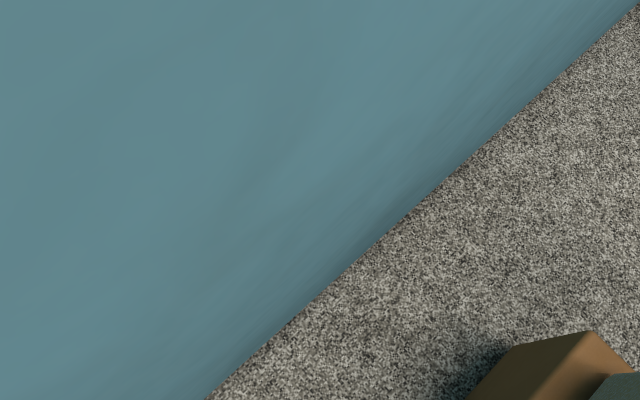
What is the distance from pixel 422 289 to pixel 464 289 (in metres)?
0.164

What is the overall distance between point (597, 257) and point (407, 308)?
31.83 inches

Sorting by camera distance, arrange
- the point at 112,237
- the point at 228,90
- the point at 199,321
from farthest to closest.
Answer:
the point at 199,321 → the point at 112,237 → the point at 228,90

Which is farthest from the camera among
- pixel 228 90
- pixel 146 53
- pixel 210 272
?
pixel 210 272

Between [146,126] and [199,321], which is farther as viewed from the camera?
[199,321]

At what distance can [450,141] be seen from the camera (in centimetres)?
144.8

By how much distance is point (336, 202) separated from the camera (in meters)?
0.945

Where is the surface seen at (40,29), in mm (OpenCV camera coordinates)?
(-112, -68, 220)

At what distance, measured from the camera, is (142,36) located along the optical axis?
266 mm

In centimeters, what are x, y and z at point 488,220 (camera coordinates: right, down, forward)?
(68.0, 8.3, 221.3)

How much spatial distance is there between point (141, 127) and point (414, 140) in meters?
0.771

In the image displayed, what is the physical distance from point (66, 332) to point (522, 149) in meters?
2.165

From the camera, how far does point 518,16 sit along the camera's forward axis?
0.869 meters

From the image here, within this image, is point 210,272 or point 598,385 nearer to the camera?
point 210,272

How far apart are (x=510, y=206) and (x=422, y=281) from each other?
0.497m

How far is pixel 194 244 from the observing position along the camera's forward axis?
563 mm

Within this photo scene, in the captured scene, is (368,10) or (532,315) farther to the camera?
(532,315)

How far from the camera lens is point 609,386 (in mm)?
1406

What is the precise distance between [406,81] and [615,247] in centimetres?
190.9

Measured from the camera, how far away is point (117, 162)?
0.337 metres

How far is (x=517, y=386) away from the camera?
1.617 meters

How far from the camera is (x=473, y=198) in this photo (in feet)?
7.353

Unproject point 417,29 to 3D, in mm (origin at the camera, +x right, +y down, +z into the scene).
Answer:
(99, -173, 558)
